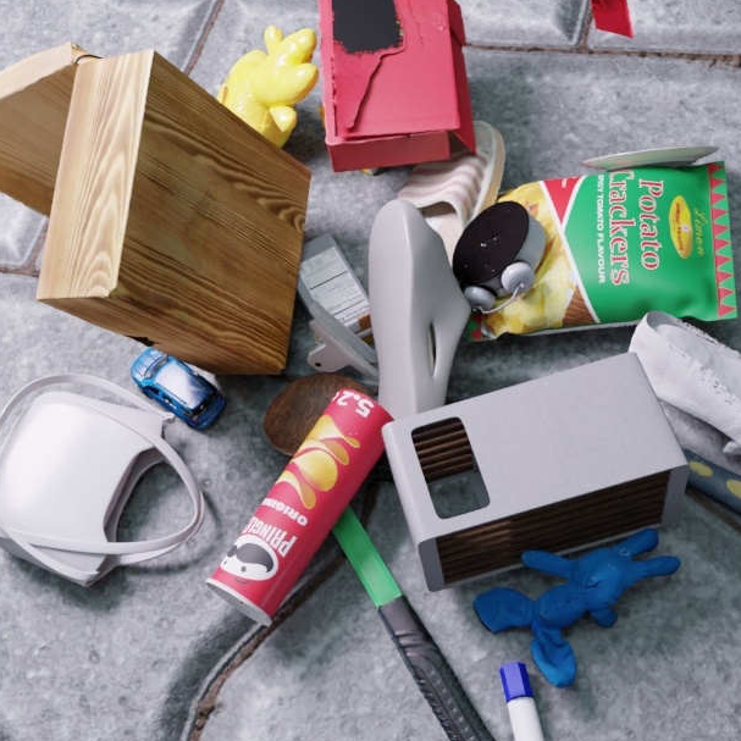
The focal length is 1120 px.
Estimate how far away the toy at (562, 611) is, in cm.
95.8
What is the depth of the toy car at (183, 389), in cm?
118.3
